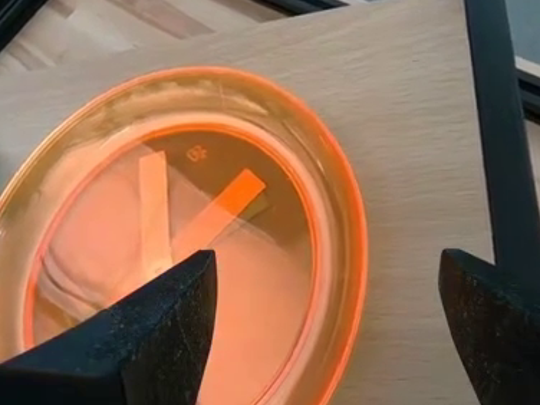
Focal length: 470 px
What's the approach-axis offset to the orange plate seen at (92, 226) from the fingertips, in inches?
3.2in
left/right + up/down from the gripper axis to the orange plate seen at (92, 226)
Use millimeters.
Left by 94mm, down by 29mm
